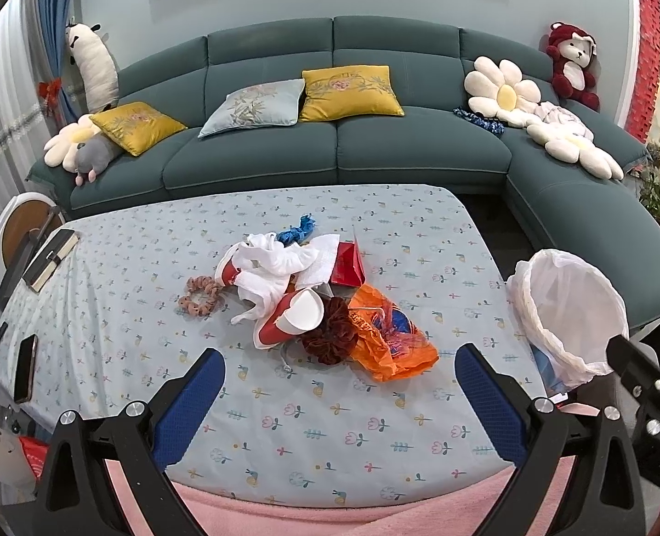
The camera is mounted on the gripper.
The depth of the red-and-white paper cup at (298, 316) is 12 inches.
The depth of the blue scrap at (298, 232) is 19 inches.
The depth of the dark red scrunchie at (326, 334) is 13 inches.
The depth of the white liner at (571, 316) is 17 inches.
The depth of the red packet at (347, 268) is 16 inches.
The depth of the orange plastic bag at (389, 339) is 14 inches.
